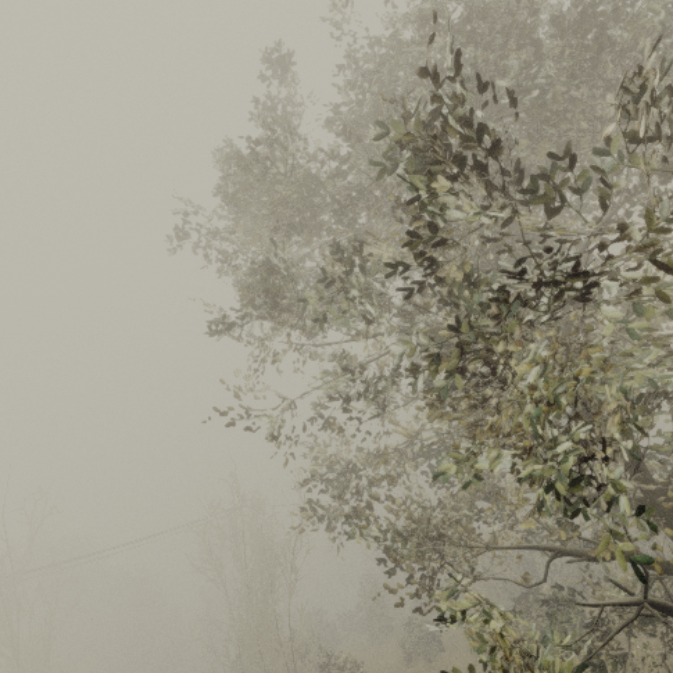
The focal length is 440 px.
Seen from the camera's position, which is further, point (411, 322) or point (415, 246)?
point (411, 322)

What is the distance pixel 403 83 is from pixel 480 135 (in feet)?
19.3

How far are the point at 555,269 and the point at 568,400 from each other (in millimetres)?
1052

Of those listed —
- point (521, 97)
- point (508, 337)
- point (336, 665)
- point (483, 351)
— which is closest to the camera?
point (508, 337)

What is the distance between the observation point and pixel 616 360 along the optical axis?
9.46 meters

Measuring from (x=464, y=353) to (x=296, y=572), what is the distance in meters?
18.0

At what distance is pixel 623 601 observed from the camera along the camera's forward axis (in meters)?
5.69

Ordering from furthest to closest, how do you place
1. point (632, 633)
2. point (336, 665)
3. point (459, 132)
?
1. point (336, 665)
2. point (632, 633)
3. point (459, 132)

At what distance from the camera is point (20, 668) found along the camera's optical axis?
22.3 m

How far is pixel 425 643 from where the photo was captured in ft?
72.9

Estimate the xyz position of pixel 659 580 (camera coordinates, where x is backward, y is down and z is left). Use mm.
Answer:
(-8667, 4609, -6015)

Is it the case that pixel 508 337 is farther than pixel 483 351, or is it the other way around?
pixel 483 351

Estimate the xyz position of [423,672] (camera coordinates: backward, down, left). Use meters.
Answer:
(-19.53, 15.08, -3.85)

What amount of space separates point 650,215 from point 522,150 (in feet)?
18.7

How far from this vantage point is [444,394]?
4278 millimetres

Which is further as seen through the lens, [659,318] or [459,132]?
[659,318]

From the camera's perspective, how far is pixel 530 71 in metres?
7.34

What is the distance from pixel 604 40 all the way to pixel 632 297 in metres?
5.38

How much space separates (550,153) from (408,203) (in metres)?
1.24

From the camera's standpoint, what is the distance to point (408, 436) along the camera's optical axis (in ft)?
22.4
